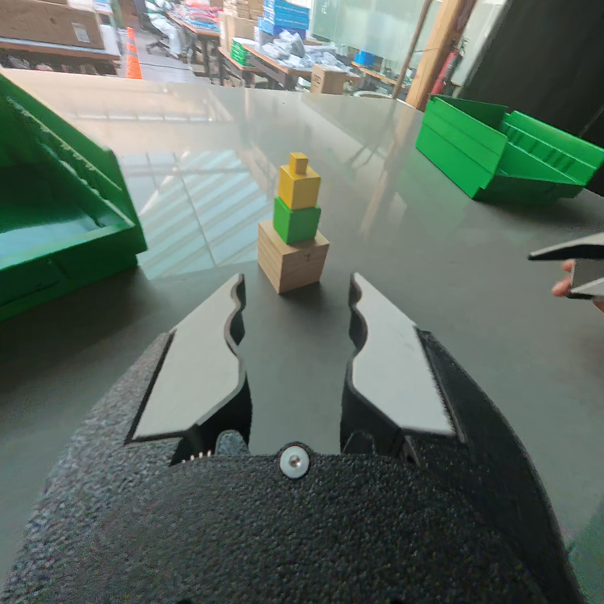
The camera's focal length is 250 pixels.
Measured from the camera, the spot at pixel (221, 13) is 320.8 cm away.
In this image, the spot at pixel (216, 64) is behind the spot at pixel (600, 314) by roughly 434.0 cm.
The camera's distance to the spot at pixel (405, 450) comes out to 6.2 cm.
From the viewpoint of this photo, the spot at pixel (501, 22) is 79.7 cm away.
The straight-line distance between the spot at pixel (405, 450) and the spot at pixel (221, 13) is 495.9 cm.
